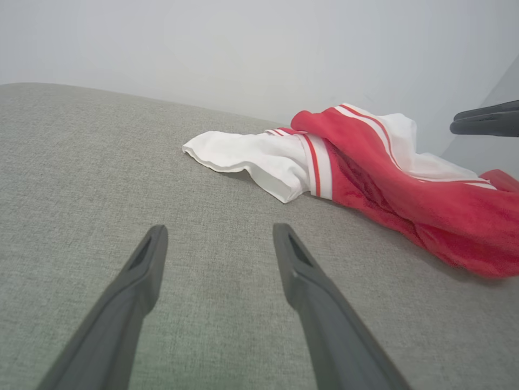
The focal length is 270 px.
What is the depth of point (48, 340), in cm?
13.4
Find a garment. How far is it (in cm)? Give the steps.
Position in the image: (365, 179)
Edge pixels: (373, 220), (410, 119)
Apparent span = √((410 - 373)² + (220 - 119)²) = 108 px
Physical span ≈ 9.4 cm
Depth = focal length · physical span / apparent span = 270 · 9.4 / 108 = 23.5 cm
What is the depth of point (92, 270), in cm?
16.4
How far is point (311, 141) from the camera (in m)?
0.24
